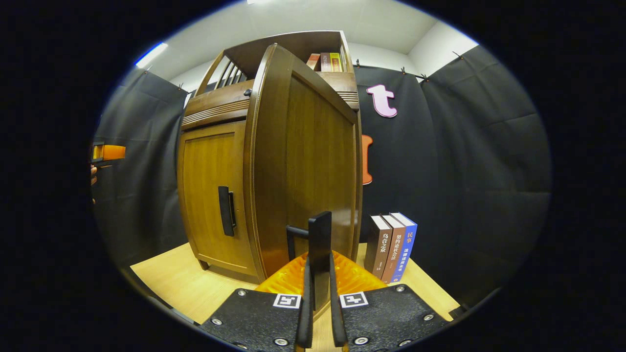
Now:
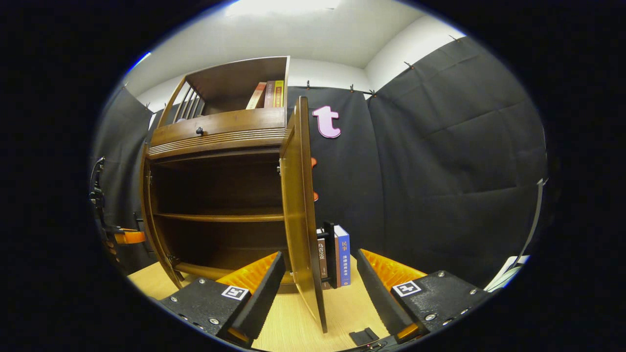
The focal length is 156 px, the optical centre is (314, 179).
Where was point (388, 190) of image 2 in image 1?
[443, 180]
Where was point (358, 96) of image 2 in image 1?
[410, 79]
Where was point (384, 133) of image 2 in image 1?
[441, 118]
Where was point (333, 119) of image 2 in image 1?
[389, 98]
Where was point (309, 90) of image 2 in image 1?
[360, 69]
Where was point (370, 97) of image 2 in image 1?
[423, 81]
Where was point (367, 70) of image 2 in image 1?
[411, 56]
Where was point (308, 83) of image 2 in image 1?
[358, 62]
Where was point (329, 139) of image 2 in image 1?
[386, 118]
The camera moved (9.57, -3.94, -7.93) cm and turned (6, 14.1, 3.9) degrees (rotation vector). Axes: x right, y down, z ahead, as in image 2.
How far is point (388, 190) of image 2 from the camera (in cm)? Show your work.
Match in image 1: (443, 180)
Lens distortion: too large to triangulate
Estimated depth ~ 100.4 cm
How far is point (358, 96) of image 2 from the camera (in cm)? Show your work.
Match in image 1: (410, 79)
Lens distortion: too large to triangulate
Estimated depth ~ 111.7 cm
